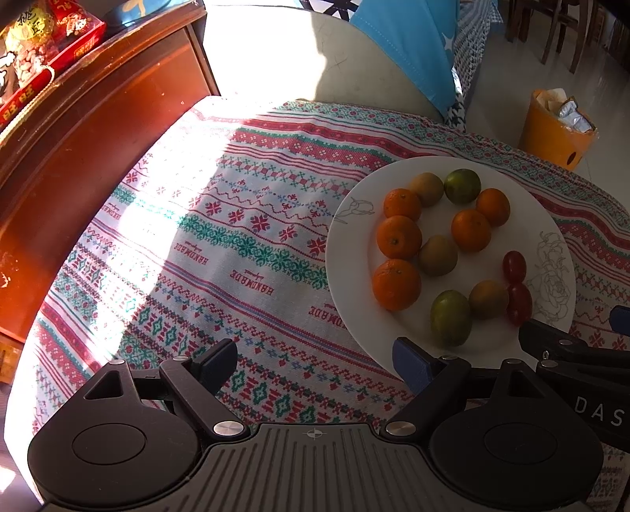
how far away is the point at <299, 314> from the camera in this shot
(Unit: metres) 0.207 m
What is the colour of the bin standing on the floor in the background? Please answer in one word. Orange
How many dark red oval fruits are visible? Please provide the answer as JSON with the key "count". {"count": 2}
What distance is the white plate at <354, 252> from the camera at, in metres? 0.211 m
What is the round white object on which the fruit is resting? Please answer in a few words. A plate
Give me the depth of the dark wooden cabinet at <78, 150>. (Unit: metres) 0.219 m
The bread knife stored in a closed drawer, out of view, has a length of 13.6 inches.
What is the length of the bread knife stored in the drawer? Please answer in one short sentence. The bread knife is 13.6 inches long.
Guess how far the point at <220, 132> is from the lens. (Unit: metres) 0.315 m
